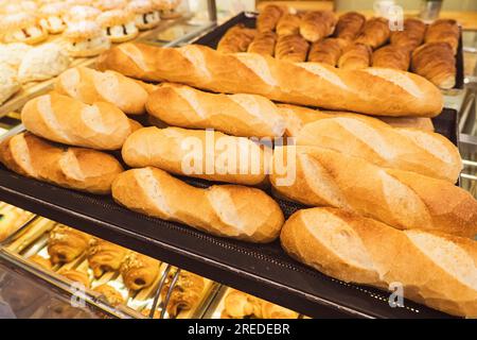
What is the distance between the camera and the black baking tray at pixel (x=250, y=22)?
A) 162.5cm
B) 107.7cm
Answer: B)
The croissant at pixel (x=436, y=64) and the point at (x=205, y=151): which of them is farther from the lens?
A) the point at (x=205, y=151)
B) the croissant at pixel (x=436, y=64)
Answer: B)
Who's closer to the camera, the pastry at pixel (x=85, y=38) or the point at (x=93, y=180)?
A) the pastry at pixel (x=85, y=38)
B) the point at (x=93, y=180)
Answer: B)
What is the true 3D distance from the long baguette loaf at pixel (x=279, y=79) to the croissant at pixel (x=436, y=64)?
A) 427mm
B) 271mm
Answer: B)
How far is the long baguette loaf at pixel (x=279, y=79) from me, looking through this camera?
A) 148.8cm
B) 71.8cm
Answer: B)
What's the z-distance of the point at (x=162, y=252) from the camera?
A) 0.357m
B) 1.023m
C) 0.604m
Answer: C)
